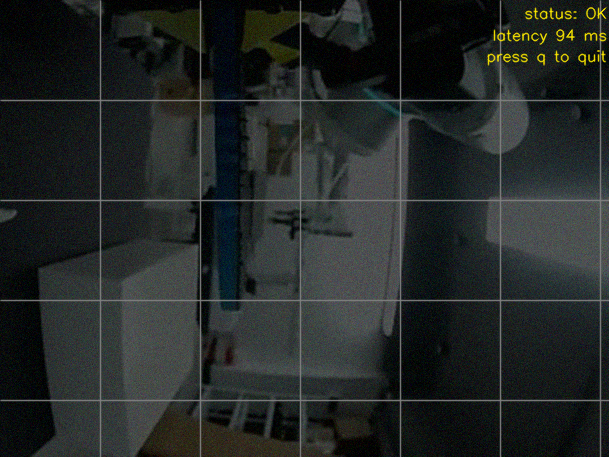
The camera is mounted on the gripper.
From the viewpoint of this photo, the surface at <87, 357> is 0.44 metres away.
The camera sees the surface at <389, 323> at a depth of 4.87 metres.
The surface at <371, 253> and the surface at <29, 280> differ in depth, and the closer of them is the surface at <29, 280>.
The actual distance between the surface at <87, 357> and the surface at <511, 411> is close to 3.75 metres.
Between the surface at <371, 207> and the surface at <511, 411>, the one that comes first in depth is the surface at <511, 411>.
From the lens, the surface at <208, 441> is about 3.05 metres away.
